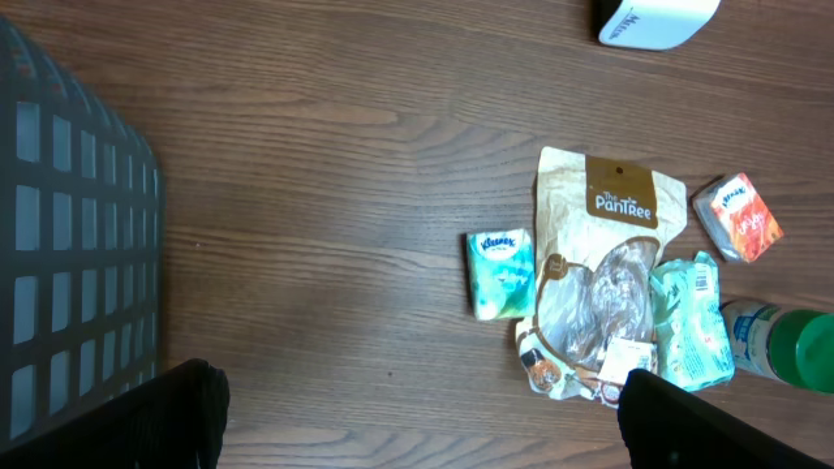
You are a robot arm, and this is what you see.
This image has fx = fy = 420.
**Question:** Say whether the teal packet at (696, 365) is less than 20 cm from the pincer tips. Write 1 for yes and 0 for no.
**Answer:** 0

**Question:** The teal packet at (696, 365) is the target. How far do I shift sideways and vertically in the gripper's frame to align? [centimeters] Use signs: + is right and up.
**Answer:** 25.6, -20.5

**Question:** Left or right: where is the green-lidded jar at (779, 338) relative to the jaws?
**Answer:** right

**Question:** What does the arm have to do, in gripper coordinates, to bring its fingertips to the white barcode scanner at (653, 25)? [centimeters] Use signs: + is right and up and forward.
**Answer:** 21.2, 7.6, 35.6

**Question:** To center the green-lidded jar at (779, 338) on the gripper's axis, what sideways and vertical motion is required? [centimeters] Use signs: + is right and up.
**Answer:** 30.5, -16.1

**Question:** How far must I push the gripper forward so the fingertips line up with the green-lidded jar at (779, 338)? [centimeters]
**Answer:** 21.0

